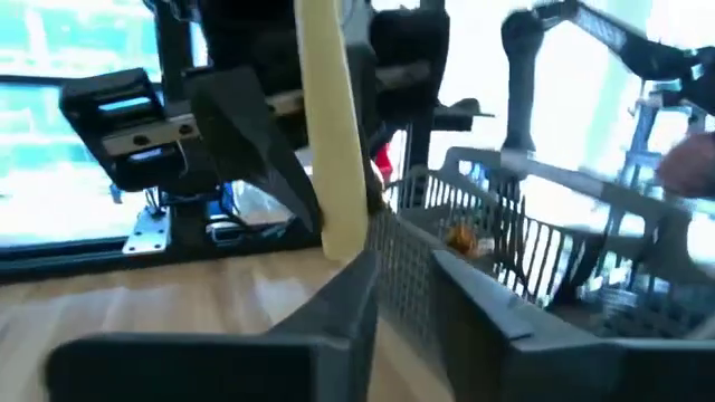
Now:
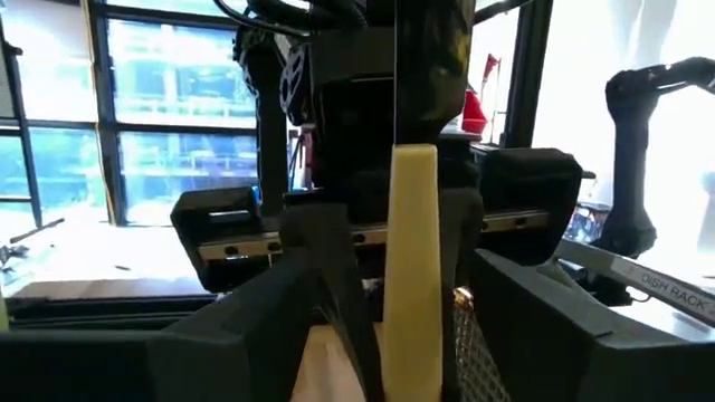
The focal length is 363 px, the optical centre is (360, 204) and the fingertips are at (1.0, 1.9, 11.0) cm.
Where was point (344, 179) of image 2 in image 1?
[244, 51]
